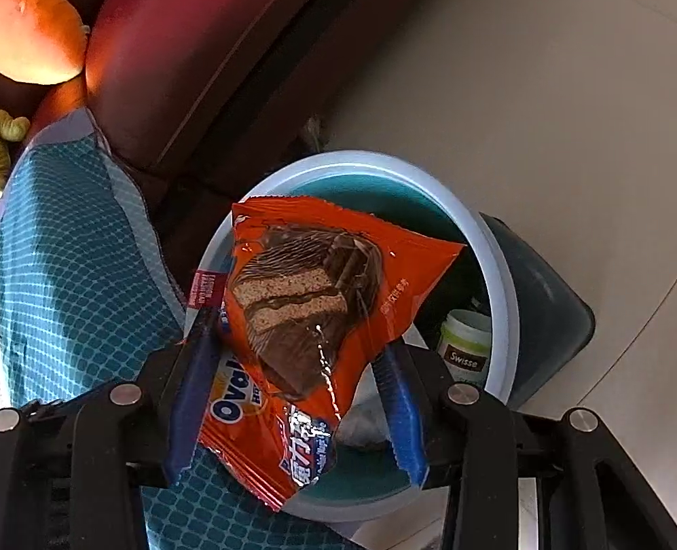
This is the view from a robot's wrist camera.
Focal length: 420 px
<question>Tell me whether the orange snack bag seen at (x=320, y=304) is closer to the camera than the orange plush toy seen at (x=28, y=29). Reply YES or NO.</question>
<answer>YES.</answer>
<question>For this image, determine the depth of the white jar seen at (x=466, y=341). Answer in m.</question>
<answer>0.295 m.</answer>
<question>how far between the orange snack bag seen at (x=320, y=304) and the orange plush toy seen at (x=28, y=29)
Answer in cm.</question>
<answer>93.6 cm.</answer>
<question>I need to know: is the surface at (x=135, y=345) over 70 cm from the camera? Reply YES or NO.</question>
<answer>NO.</answer>
